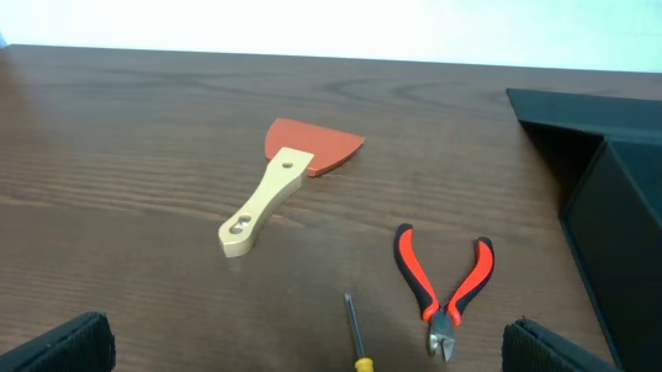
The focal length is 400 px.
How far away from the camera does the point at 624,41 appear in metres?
0.558

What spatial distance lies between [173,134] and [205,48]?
0.794 feet

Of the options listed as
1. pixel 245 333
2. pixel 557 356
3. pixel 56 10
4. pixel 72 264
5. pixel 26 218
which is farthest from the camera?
pixel 56 10

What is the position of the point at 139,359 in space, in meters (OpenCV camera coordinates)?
(-0.117, 0.106, 0.235)

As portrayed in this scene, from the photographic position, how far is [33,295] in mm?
265

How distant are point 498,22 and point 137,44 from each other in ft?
1.750

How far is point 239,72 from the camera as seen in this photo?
0.555m

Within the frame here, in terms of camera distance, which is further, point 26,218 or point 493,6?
point 493,6

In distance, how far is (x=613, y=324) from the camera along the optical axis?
25.8 cm

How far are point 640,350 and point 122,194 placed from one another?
15.40 inches

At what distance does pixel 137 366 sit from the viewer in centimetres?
23.1

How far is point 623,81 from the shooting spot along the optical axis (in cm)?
55.5

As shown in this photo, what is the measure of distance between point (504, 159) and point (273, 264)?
25.9 centimetres

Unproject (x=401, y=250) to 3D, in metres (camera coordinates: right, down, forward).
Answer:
(0.052, 0.048, 0.300)

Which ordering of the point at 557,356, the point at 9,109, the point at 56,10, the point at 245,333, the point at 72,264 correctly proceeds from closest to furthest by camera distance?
the point at 557,356 < the point at 245,333 < the point at 72,264 < the point at 9,109 < the point at 56,10

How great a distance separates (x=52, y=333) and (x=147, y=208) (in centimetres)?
28.0

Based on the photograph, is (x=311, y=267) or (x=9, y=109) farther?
(x=9, y=109)

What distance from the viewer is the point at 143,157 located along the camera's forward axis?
39.4 centimetres

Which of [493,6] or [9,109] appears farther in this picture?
[493,6]

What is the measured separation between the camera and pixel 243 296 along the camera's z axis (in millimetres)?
273

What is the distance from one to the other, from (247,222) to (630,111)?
1.540 feet

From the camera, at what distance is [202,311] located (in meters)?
0.262

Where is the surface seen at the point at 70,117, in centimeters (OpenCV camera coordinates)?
(-30.4, -8.0, 45.0)
